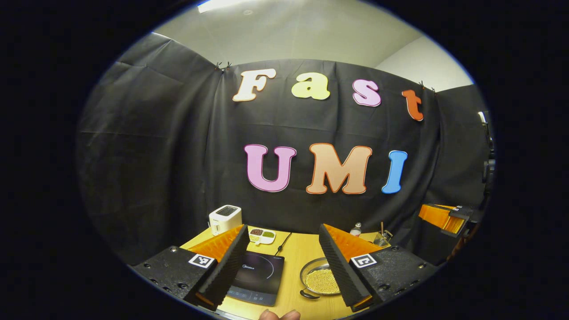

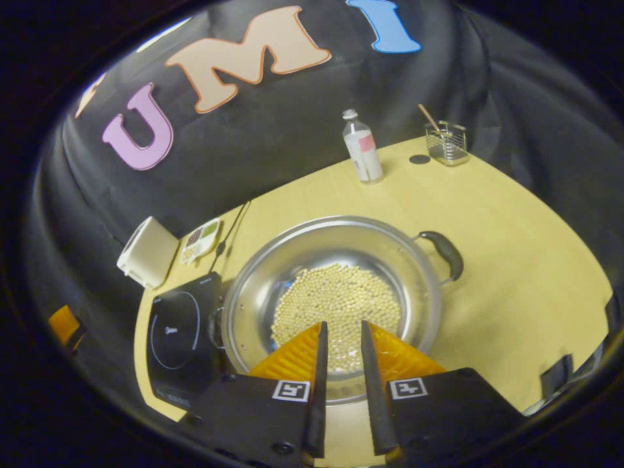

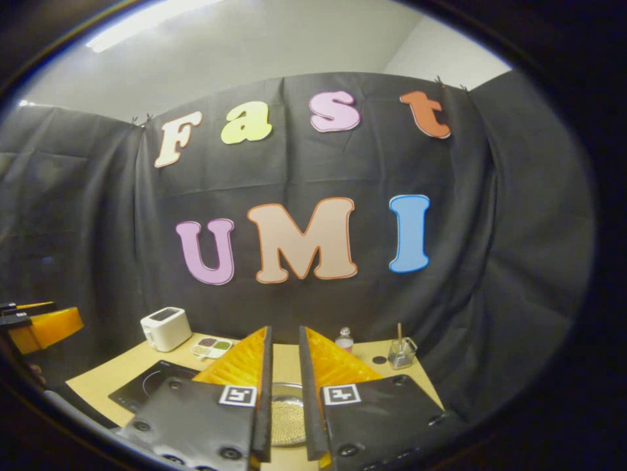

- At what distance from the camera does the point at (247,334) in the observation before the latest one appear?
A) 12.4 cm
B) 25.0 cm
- B
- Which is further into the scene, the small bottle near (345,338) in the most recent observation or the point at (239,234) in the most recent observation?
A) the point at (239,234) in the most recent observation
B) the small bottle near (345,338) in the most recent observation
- A
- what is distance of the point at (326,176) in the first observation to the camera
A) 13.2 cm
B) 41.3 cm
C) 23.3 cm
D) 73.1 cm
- D
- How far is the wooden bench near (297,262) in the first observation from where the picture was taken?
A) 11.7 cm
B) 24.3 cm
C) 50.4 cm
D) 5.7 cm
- C
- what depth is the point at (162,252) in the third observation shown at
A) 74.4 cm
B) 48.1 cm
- A
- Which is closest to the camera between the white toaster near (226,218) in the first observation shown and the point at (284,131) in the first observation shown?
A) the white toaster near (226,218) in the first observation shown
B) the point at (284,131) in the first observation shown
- A
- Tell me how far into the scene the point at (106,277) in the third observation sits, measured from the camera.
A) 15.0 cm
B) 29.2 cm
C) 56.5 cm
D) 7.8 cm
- C
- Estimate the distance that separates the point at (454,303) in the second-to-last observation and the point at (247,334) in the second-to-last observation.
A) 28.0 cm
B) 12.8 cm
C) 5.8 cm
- A
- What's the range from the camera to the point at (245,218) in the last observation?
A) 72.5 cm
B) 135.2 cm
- A
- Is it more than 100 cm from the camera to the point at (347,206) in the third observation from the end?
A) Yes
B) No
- B
